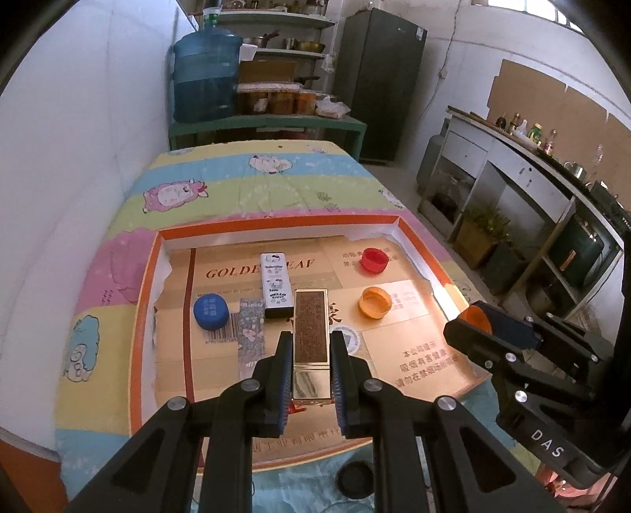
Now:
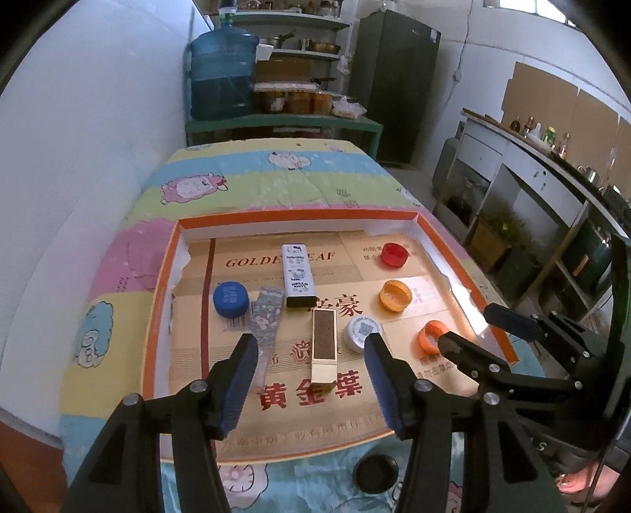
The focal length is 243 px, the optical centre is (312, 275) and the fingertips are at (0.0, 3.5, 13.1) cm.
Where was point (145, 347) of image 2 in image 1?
[130, 361]
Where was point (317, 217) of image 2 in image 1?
[297, 223]
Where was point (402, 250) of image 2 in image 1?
[382, 255]
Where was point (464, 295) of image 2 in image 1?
[446, 299]
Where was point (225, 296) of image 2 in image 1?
[205, 309]
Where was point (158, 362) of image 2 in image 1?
[143, 375]
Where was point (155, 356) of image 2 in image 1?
[140, 369]
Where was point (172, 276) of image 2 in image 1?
[154, 288]
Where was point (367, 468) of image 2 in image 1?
[349, 473]
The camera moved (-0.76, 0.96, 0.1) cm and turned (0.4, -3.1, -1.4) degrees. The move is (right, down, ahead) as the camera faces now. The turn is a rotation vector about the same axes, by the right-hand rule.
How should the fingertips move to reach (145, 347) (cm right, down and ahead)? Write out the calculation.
Same point in image 1: (130, 361)
Lens distortion: too large to triangulate
Estimated depth ≈ 13.0 cm
Right of the camera ≈ -11.3 cm
Down from the camera ≈ 4.9 cm
Offset = (right, down, depth) − fingertips = (-11.3, 4.9, 13.0) − (0.0, 3.5, 13.1) = (-11.3, 1.4, -0.1) cm
Would closing now pinch that exact spot? no
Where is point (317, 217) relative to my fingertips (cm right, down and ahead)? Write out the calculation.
Same point in image 1: (297, 223)
Lens distortion: small
Without the rotation = (297, 223) rotated by (-0.4, 3.1, 1.4) degrees = (311, 225)
Parallax in y = 225 − 217 = 8 px, too small to triangulate
Estimated depth ≈ 27.0 cm
Right of the camera ≈ 0.6 cm
Down from the camera ≈ -6.6 cm
Offset = (right, down, depth) − fingertips = (0.6, -6.6, 27.0) − (0.0, 3.5, 13.1) = (0.6, -10.1, 13.9) cm
Would closing now pinch that exact spot? no
